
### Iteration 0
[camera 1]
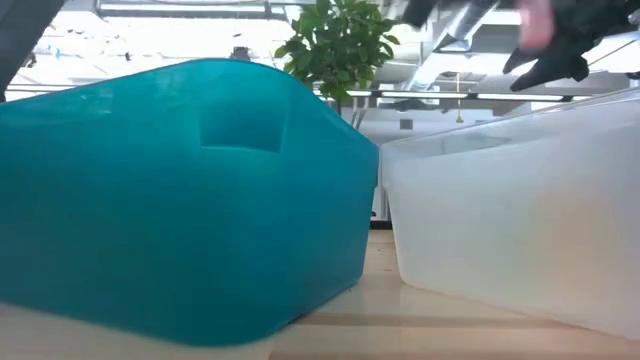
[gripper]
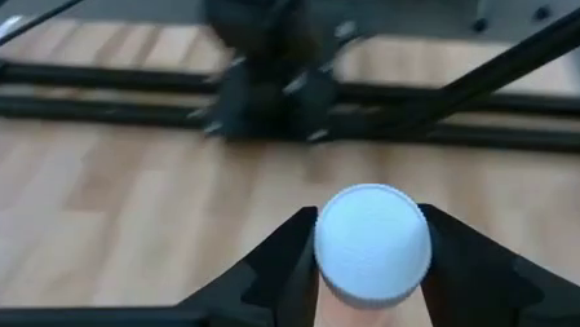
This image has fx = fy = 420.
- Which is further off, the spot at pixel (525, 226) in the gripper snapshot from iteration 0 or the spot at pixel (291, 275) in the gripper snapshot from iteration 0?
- I think the spot at pixel (525, 226) in the gripper snapshot from iteration 0.
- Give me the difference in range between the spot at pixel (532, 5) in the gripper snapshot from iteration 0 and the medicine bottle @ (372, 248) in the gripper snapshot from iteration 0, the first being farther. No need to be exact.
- Roughly 1830 millimeters farther from the camera.

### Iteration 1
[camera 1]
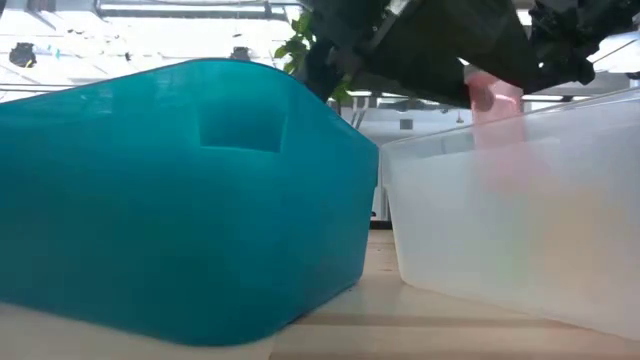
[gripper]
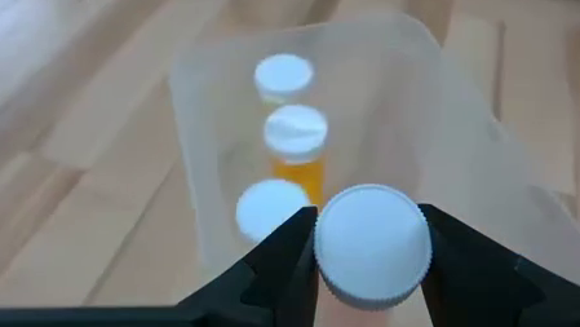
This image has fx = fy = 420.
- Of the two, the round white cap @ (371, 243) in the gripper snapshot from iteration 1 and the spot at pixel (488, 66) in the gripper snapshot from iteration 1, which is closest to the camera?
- The round white cap @ (371, 243) in the gripper snapshot from iteration 1 is closest.
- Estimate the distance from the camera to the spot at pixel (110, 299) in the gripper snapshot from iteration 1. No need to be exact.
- The spot at pixel (110, 299) in the gripper snapshot from iteration 1 sits about 198 millimeters away.

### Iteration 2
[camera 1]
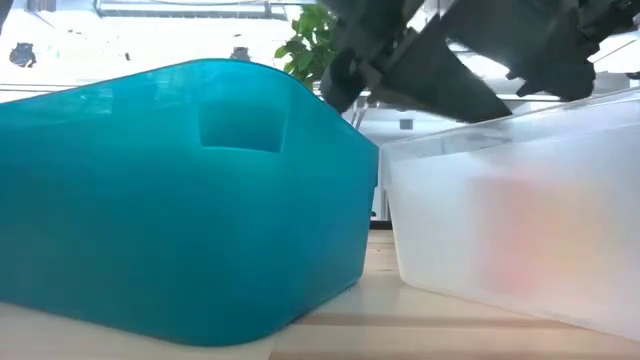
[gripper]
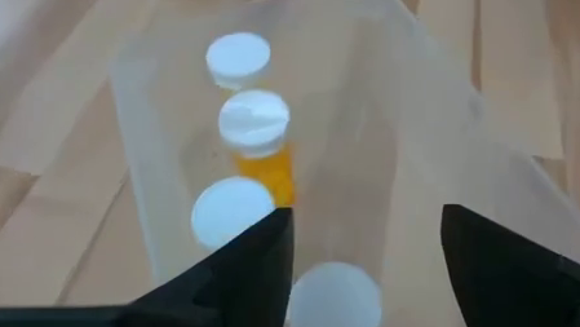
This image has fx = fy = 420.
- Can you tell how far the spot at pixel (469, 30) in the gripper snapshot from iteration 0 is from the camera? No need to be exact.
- I'd estimate 1830 millimeters.
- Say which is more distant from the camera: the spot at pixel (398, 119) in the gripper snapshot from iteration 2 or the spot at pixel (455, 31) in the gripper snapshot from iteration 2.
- Looks like the spot at pixel (455, 31) in the gripper snapshot from iteration 2.
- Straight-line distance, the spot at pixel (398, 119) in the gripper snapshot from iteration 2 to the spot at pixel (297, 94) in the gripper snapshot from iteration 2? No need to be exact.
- Close to 60 millimeters.
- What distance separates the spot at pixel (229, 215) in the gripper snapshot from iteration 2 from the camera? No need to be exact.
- Approximately 132 millimeters.
